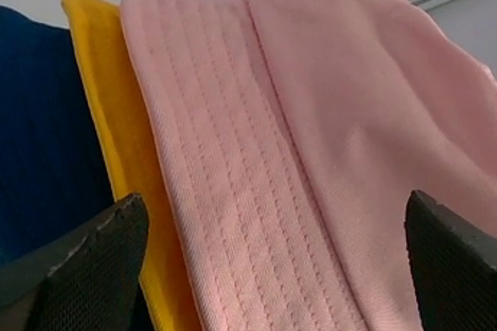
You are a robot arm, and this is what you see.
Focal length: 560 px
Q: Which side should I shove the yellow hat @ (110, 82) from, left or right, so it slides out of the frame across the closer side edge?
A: right
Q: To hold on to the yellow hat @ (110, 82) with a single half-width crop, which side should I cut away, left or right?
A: right
